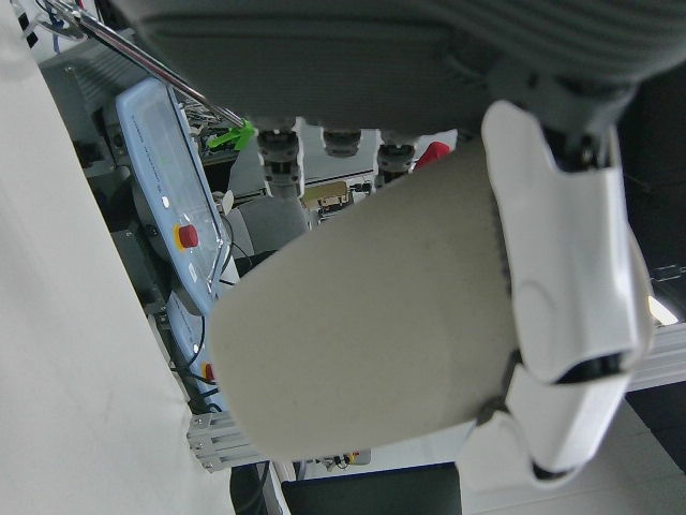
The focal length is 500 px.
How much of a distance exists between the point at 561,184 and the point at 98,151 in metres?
0.576

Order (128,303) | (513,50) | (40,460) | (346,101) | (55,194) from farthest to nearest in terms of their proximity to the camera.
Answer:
1. (128,303)
2. (55,194)
3. (40,460)
4. (346,101)
5. (513,50)

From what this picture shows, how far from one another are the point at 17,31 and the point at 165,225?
25.2cm

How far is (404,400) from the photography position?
4.31 inches

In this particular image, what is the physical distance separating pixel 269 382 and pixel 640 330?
0.078 meters

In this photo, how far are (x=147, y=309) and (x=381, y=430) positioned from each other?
0.569 metres

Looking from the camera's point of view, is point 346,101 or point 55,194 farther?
point 55,194

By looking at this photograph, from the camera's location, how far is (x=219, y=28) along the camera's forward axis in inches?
2.93

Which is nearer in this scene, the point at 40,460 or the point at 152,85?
the point at 40,460

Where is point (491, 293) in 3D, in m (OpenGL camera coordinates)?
(0.031, -0.008, -0.104)

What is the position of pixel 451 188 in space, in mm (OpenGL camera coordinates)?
(24, 15, -110)

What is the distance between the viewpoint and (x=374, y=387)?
11.0cm

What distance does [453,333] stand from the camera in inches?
4.12

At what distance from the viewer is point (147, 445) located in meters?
0.472

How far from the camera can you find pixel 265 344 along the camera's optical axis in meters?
0.118

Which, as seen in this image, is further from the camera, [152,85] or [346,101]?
[152,85]

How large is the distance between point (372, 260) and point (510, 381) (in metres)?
0.039

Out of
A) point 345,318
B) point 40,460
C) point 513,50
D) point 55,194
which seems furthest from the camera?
point 55,194

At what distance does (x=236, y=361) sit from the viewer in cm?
12.2

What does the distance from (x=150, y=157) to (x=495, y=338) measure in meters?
0.568

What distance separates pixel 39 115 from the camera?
0.396 metres

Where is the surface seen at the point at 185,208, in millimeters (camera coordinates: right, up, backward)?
(-217, 64, -677)

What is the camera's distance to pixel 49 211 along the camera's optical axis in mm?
388
